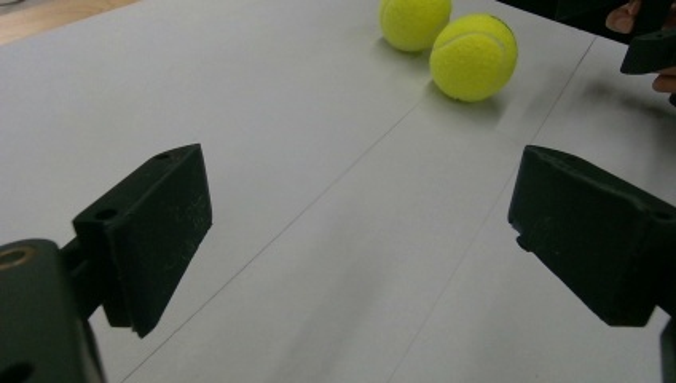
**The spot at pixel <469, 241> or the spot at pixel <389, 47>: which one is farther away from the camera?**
The spot at pixel <389, 47> is farther.

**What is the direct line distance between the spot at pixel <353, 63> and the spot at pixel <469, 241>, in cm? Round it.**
20 cm or so.

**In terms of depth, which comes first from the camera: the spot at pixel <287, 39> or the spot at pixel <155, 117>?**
The spot at pixel <155, 117> is in front.

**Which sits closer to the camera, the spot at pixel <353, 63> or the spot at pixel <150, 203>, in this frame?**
the spot at pixel <150, 203>

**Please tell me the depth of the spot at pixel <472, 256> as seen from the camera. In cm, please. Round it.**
Depth: 21 cm.

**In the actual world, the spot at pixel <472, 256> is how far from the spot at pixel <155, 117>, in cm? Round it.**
It's about 24 cm.

